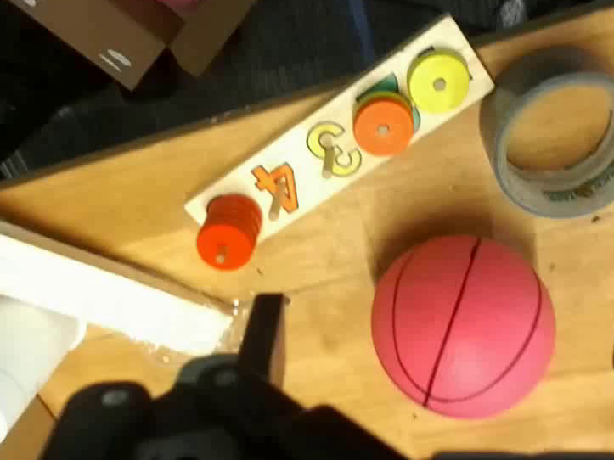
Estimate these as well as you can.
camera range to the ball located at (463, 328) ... 359 mm
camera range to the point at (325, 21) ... 1232 mm
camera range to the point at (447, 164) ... 415 mm
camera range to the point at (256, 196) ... 425 mm
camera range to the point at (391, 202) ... 435 mm
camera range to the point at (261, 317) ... 140 mm
